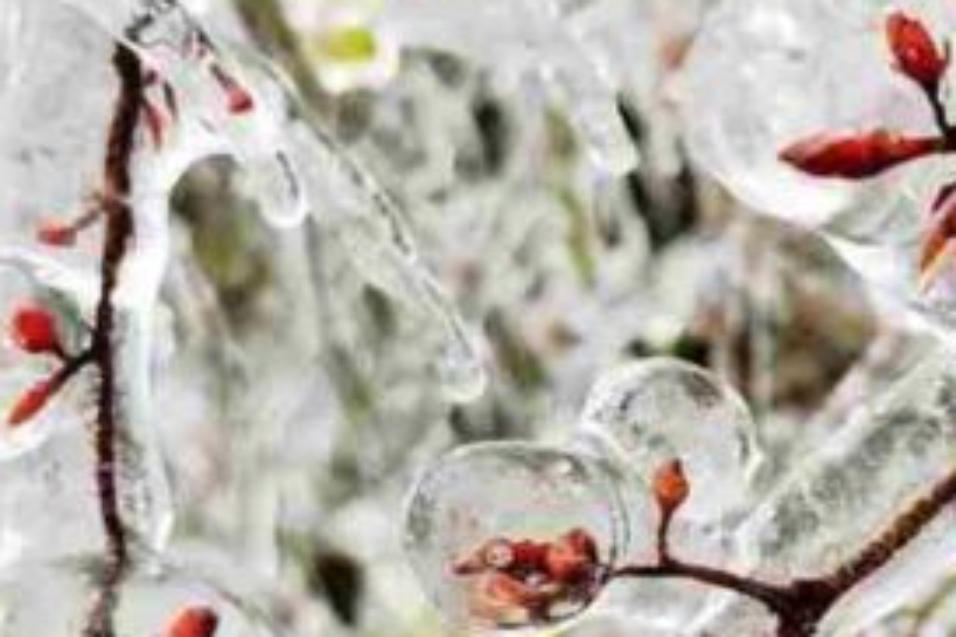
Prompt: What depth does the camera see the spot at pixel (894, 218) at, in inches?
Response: About 9.9 inches

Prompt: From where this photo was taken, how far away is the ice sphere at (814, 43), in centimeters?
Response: About 24.1 centimeters

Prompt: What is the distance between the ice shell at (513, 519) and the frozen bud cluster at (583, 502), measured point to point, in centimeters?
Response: About 0.5 centimeters

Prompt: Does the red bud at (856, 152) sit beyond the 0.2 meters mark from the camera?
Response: Yep

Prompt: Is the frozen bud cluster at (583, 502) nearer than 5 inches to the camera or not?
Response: Nope

